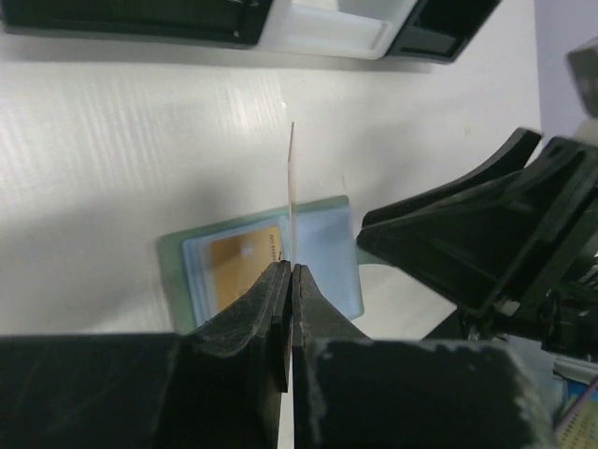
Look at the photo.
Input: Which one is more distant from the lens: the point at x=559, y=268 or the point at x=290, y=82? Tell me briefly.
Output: The more distant is the point at x=290, y=82.
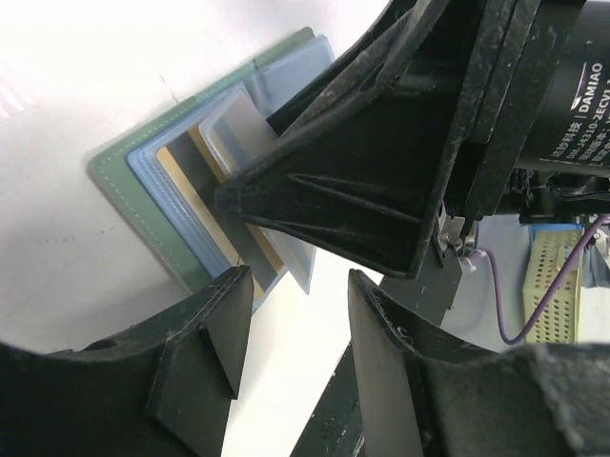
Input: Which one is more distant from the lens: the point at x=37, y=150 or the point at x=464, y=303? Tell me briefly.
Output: The more distant is the point at x=464, y=303.
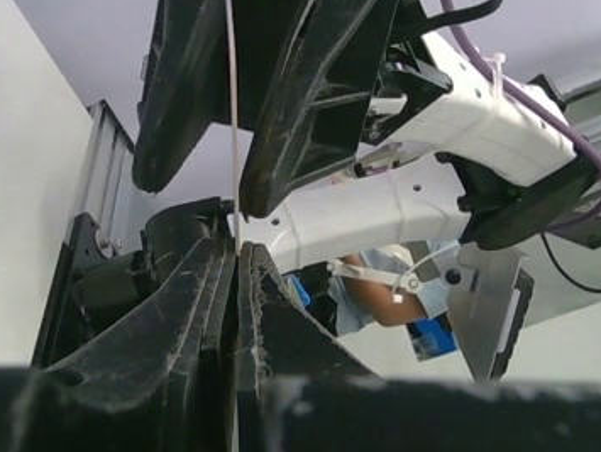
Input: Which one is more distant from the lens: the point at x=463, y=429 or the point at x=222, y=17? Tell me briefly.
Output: The more distant is the point at x=222, y=17.
